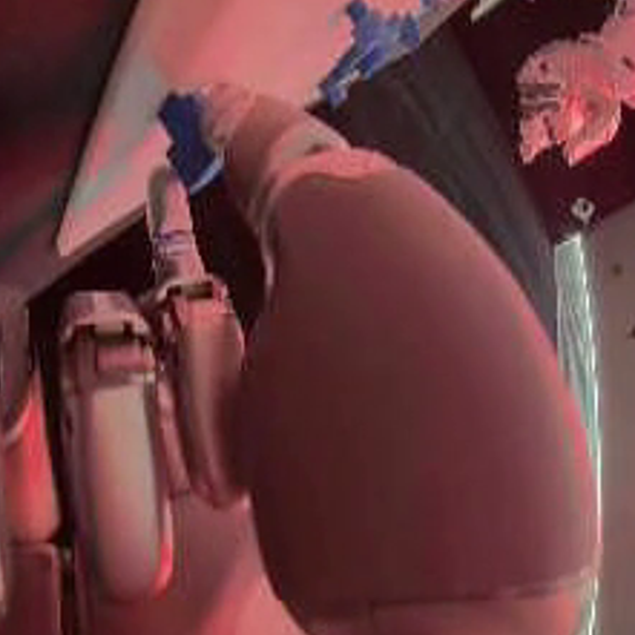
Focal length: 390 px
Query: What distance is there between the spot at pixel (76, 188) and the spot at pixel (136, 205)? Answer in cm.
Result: Best guess: 6.3 cm.
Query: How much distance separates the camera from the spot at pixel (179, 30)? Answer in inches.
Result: I'd estimate 2.9 in.
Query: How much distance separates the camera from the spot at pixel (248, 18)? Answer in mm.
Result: Somewhere near 80 mm.
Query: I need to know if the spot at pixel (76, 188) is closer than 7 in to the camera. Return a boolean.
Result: True
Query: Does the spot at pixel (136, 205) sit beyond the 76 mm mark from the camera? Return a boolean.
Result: True
